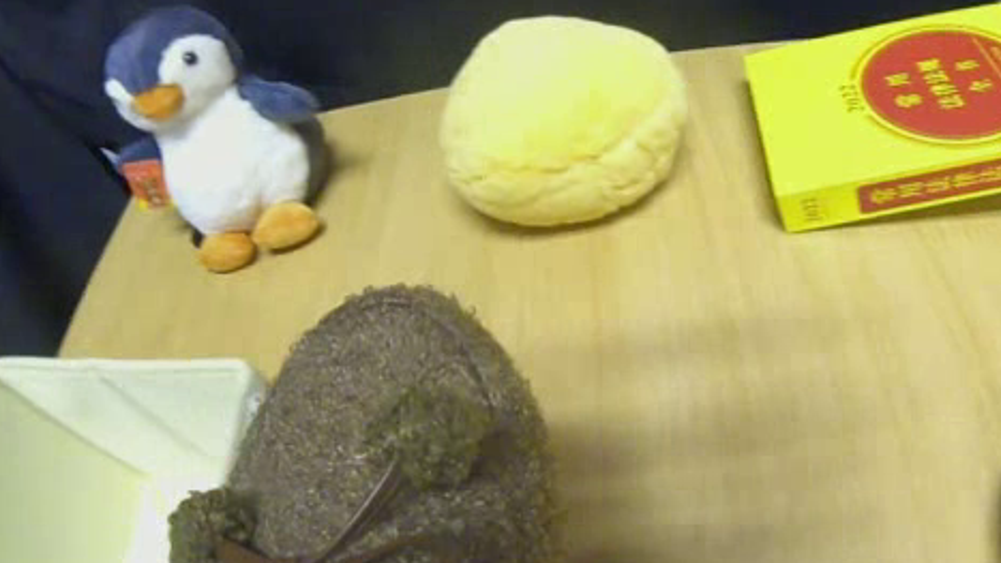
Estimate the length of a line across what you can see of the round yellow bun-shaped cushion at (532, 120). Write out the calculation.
True size ~ 15.7 cm
Edges: (443, 112), (684, 136)
Size in pixels = sqrt((684 - 443)**2 + (136 - 112)**2) = 242 px
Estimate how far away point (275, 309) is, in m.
0.505
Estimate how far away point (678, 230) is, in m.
0.464
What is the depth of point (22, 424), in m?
0.309
